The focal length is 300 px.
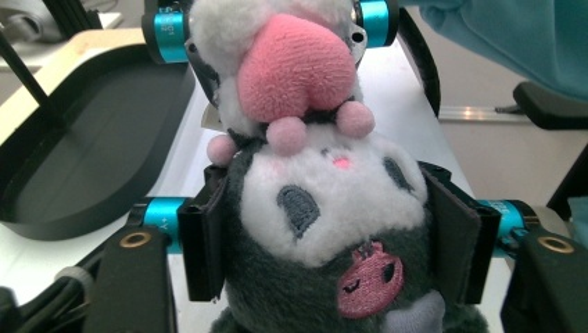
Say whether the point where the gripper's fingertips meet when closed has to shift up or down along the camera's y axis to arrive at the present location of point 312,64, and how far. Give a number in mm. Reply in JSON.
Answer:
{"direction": "up", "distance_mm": 28}

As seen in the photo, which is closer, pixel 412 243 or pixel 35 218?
pixel 412 243

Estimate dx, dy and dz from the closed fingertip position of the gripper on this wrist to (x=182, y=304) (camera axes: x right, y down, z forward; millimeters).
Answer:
(-92, 95, 108)

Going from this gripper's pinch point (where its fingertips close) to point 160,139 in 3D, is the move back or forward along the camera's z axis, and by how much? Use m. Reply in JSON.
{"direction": "forward", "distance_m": 0.192}

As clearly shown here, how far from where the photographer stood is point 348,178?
0.061m

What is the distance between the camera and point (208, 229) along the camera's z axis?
68 mm

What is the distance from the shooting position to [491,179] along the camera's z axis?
3.679 feet

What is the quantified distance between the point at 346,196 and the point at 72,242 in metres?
0.290

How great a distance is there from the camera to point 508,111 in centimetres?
135.4

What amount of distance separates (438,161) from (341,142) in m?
0.274

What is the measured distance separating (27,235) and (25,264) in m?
0.024

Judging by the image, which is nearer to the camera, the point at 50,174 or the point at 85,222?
the point at 85,222

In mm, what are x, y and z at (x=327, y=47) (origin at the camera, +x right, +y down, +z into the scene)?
(7, -25, 62)

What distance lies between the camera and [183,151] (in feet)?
1.066

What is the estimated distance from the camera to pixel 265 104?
0.061 m

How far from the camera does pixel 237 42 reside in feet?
0.203

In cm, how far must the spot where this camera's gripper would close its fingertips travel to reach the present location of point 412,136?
25.0

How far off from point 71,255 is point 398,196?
28.8 centimetres

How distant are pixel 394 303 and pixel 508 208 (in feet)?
0.135

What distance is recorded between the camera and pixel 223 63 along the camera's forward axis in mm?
65

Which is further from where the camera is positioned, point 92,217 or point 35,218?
point 35,218

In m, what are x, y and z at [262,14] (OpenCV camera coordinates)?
(-0.007, -0.032, 0.063)

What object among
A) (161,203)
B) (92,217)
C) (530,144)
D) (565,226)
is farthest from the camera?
(530,144)

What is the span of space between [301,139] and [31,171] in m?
0.370

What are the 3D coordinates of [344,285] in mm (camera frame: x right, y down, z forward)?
(10, 23, 58)

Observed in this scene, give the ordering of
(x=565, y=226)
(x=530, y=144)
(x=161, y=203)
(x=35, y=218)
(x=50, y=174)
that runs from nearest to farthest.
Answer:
(x=161, y=203), (x=35, y=218), (x=50, y=174), (x=565, y=226), (x=530, y=144)

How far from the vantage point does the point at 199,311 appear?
8.55 inches
